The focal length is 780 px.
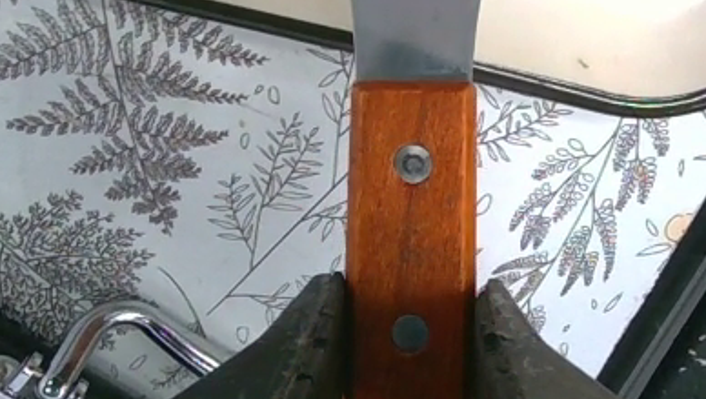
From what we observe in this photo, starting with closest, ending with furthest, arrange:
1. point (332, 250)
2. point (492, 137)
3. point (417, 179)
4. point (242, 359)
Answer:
point (242, 359)
point (417, 179)
point (492, 137)
point (332, 250)

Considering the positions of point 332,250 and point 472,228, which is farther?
point 332,250

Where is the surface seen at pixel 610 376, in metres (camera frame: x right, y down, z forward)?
(0.089, 0.061, 0.262)

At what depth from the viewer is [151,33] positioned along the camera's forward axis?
8.33 inches

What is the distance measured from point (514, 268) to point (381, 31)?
0.396 feet

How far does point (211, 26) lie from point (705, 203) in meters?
0.15

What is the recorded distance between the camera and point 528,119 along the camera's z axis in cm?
21.5

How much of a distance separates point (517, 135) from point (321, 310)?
0.11 m

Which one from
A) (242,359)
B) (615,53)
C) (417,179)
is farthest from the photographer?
(615,53)

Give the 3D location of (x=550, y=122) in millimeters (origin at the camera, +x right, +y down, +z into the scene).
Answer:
(56, -21, 215)

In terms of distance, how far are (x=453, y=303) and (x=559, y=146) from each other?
9.9cm

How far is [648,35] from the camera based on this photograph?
0.19m

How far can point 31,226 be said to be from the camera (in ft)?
0.81

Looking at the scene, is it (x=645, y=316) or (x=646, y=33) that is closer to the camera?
(x=646, y=33)

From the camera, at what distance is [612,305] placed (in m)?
0.25

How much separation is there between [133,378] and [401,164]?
17.0 cm

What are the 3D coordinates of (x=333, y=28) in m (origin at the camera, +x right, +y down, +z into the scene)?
(-0.004, -0.041, 0.187)

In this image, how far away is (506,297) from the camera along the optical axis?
0.13 metres

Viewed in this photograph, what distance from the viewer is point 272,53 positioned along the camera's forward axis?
211 mm

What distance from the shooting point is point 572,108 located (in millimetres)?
213

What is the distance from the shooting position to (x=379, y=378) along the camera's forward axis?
0.14m
